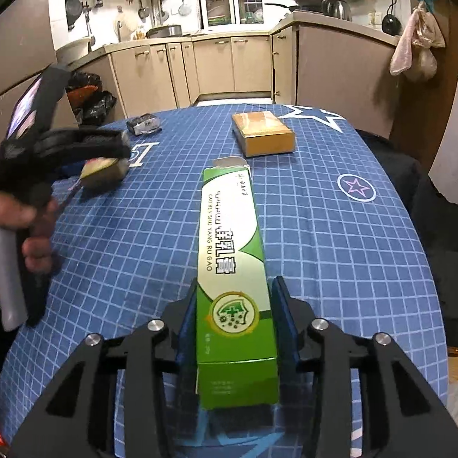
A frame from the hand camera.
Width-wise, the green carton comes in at 33 mm.
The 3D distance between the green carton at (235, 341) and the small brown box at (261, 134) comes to 193 mm.
